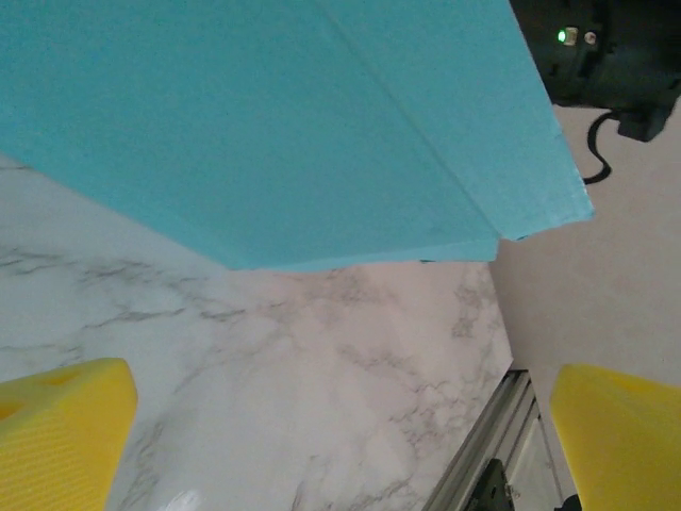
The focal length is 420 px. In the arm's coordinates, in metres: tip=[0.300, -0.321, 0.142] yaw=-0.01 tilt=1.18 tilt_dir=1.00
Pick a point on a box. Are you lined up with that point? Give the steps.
Box: pixel (267, 117)
Going straight down, the gripper lands at: (94, 396)
Offset right in the picture ≈ -0.020 m (measured parallel to the ground, though from here the point appears right of the landing spot)
Offset up in the picture ≈ 0.069 m
Picture right, in the arm's axes = (cos(yaw), sin(yaw)) = (cos(-0.01), sin(-0.01)) = (1.000, -0.010)
Picture up, in the arm's axes = (-sin(yaw), cos(yaw)) = (0.010, 1.000)
Move = offset right · picture right + offset up · picture up = -0.020 · (1.000, -0.010) + 0.069 · (0.010, 1.000) = (-0.019, 0.069) m
Goal = tip + move = (0.300, -0.321) + (-0.019, 0.069) = (0.281, -0.252) m
Length of the move = √((-0.019)² + 0.069²) = 0.072 m
Lined up (within 0.02 m)? 0.072 ≥ 0.02, so no
